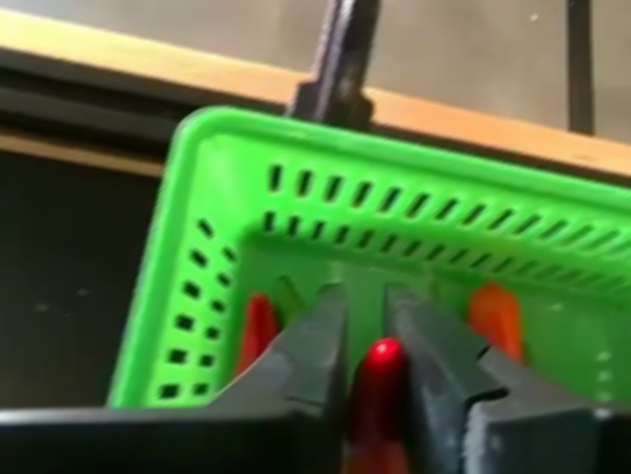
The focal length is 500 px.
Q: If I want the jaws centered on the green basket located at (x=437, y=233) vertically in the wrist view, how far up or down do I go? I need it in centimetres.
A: up by 0.4
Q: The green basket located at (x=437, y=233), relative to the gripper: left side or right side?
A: right
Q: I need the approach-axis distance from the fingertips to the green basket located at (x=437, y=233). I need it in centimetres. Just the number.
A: 3.1
